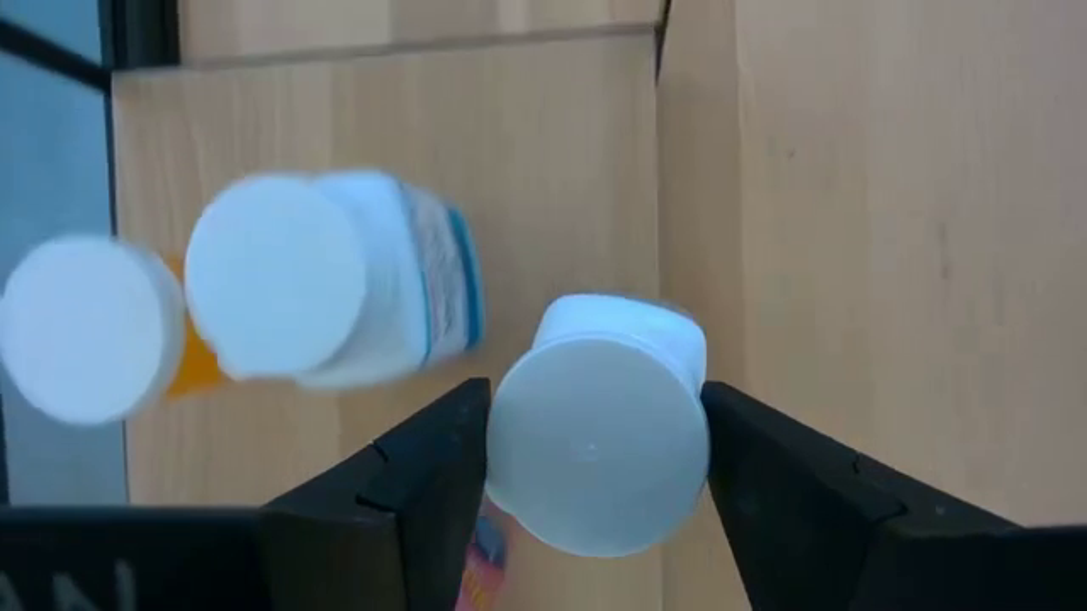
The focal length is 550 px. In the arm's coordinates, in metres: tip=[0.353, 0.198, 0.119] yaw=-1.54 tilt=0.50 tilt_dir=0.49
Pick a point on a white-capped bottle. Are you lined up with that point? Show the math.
White-capped bottle: at (598, 438)
Going straight down, the gripper lands at: (598, 406)
Gap right in the picture ≈ 0.003 m
Gap up in the picture ≈ -0.004 m
Picture right, in the arm's axes = (cos(yaw), sin(yaw)) = (cos(-1.54), sin(-1.54)) = (0.031, -1.000)
Picture up, in the arm's axes = (-sin(yaw), cos(yaw)) = (1.000, 0.031)
Move = gap right × picture right + gap up × picture up = 0.003 × (0.031, -1.000) + (-0.004) × (1.000, 0.031) = (-0.004, -0.003) m
Goal = tip + move = (0.353, 0.198) + (-0.004, -0.003) = (0.349, 0.195) m
Distance to move = √((-0.004)² + (-0.003)²) = 0.005 m
Lined up (within 0.02 m)? 0.005 < 0.02, so yes
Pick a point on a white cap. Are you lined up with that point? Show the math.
White cap: at (94, 331)
Going straight down, the gripper lands at: (598, 406)
Gap right in the picture ≈ -0.122 m
Gap up in the picture ≈ 0.017 m
Picture right, in the arm's axes = (cos(yaw), sin(yaw)) = (cos(-1.54), sin(-1.54)) = (0.031, -1.000)
Picture up, in the arm's axes = (-sin(yaw), cos(yaw)) = (1.000, 0.031)
Move = gap right × picture right + gap up × picture up = -0.122 × (0.031, -1.000) + 0.017 × (1.000, 0.031) = (0.013, 0.123) m
Goal = tip + move = (0.353, 0.198) + (0.013, 0.123) = (0.366, 0.321) m
Distance to move = √(0.013² + 0.123²) = 0.124 m
Lined up (within 0.02 m)? 0.124 ≥ 0.02, so no
